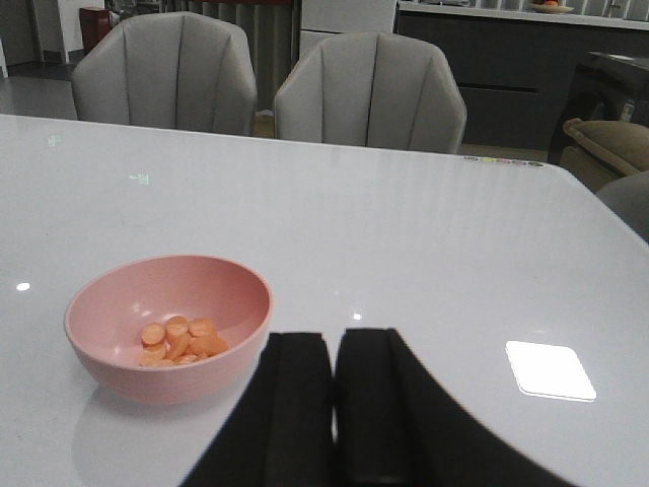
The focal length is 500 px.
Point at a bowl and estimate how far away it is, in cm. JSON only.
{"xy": [140, 293], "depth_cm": 38.0}
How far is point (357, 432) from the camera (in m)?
0.09
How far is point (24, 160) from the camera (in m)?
0.73
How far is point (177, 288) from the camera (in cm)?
39.5
